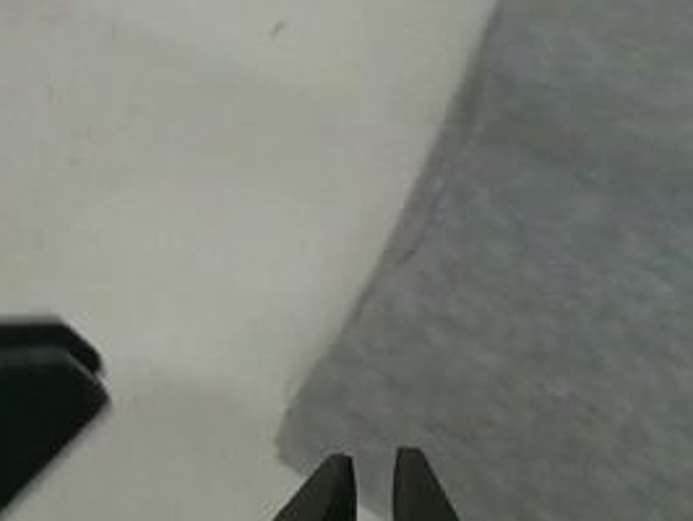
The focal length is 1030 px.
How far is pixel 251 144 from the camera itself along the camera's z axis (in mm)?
301

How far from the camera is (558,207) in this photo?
267 mm

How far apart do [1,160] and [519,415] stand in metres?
0.18

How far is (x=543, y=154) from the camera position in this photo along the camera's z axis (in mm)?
269

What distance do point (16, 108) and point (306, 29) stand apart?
100 mm

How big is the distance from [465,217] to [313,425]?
72 millimetres

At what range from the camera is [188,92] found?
0.31 meters

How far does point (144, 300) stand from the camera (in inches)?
12.26

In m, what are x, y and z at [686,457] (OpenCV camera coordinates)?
(0.086, 0.049, 0.251)

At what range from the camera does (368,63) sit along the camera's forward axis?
29.0cm

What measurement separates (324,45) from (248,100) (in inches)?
1.07

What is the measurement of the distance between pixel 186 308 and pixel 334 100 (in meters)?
0.07

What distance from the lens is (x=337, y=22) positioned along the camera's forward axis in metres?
0.29

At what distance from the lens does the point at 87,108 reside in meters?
0.32

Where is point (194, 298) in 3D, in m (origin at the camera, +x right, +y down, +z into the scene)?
(-0.044, 0.012, 0.305)

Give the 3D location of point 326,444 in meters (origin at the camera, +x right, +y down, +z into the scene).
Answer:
(-0.005, 0.052, 0.286)

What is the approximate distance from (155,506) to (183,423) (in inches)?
1.07

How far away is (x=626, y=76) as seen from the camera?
0.26m

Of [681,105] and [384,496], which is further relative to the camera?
[384,496]
